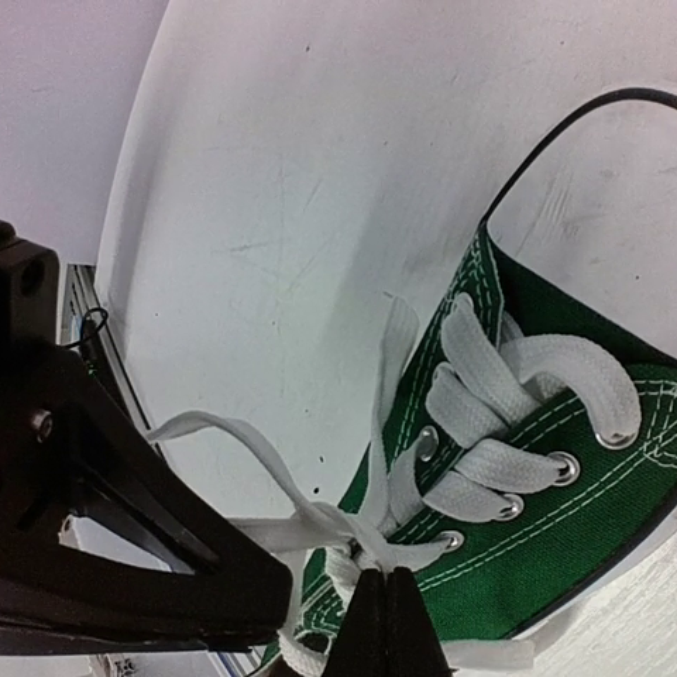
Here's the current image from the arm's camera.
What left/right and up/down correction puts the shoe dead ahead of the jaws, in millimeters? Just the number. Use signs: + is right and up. 37, 38
